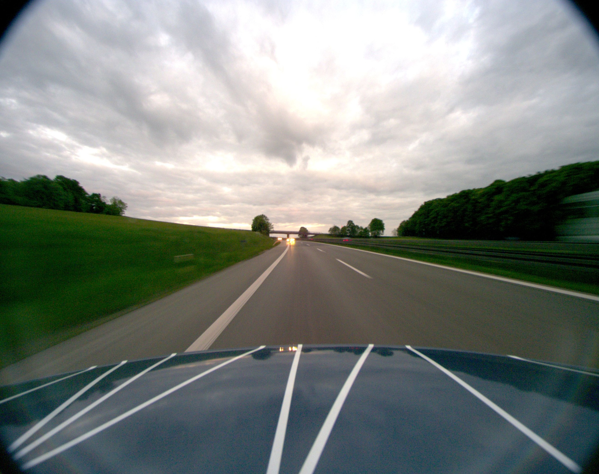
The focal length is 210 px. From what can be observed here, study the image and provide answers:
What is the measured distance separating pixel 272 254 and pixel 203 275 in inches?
440

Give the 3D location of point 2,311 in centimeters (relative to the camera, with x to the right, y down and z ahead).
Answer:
(-613, 148, 432)

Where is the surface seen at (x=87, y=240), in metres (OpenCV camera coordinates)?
(-9.06, 0.06, 8.92)

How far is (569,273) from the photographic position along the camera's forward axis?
5.67m

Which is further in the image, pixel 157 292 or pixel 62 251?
pixel 62 251

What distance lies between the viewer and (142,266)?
842cm

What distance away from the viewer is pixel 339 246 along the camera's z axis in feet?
97.8

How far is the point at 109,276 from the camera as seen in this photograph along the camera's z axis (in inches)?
267

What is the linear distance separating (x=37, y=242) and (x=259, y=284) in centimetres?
748

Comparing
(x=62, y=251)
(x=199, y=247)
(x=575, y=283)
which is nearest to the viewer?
(x=575, y=283)

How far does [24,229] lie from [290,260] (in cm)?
1259

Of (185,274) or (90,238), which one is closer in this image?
(185,274)

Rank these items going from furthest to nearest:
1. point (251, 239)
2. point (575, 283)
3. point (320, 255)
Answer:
point (251, 239)
point (320, 255)
point (575, 283)

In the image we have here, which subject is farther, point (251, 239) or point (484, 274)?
point (251, 239)

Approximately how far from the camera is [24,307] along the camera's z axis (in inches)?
153

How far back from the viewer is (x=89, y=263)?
718 cm

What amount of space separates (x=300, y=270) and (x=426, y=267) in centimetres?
599

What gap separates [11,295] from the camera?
4.69 meters

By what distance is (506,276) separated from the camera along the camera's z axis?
7072 millimetres

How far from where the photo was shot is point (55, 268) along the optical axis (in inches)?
246

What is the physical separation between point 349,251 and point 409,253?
5.85 metres

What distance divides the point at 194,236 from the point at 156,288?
39.8ft

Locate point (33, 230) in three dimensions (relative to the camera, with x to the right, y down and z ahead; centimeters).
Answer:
(-1106, -37, 872)
